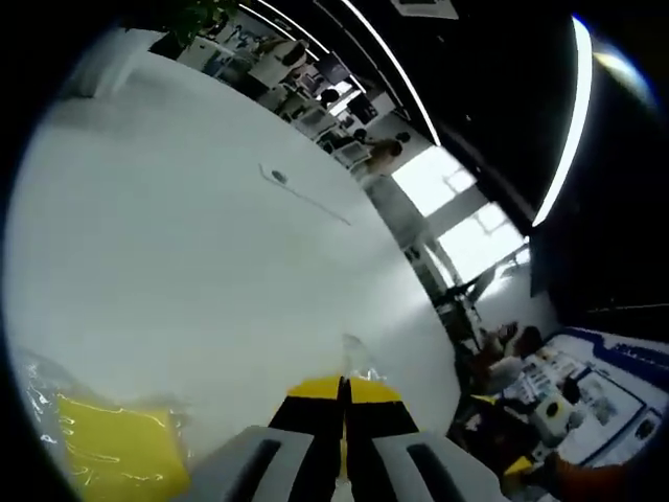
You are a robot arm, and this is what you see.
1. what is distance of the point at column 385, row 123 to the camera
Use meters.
5.330 m
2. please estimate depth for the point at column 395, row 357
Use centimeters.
36.3 cm
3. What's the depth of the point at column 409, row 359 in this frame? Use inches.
15.8 in
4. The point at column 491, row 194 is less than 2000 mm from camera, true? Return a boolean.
false
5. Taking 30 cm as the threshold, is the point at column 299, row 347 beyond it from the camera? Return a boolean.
false
